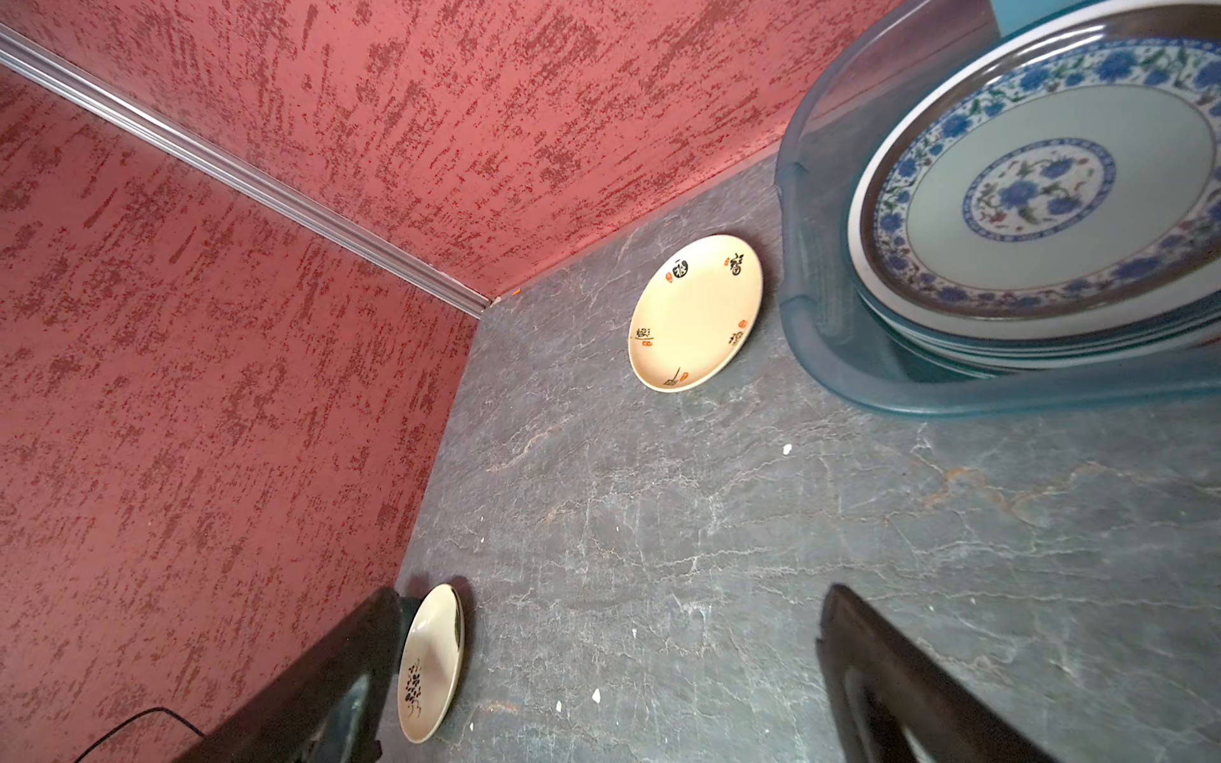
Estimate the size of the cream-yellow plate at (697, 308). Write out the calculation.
Actual span ≈ 15.3 cm
Opposite edges: (650, 387), (740, 239)
Apparent span = √((740 − 650)² + (387 − 239)²) = 173 px
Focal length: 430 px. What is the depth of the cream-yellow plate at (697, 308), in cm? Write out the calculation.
Distance = focal length × actual span ÷ apparent span = 430 × 15.3 ÷ 173 = 38.0 cm
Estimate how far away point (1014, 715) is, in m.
0.186
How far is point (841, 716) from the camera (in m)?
0.082
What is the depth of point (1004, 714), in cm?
18.8
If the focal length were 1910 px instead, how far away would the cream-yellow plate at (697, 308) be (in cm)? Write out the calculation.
Distance = focal length × actual span ÷ apparent span = 1910 × 15.3 ÷ 173 = 168.9 cm
